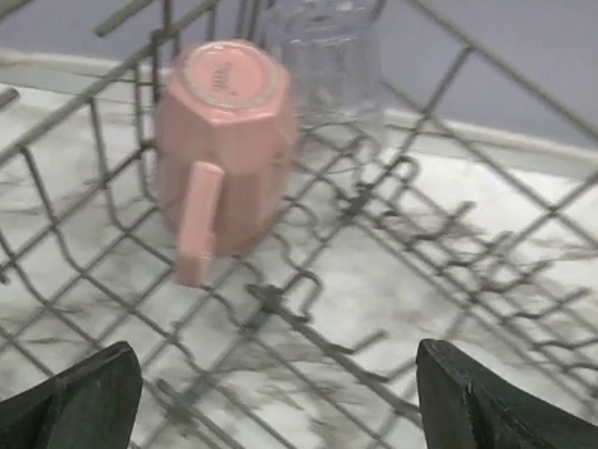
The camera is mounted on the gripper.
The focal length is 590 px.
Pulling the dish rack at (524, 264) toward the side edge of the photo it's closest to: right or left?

right

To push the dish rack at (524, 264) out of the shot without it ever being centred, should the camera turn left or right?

left

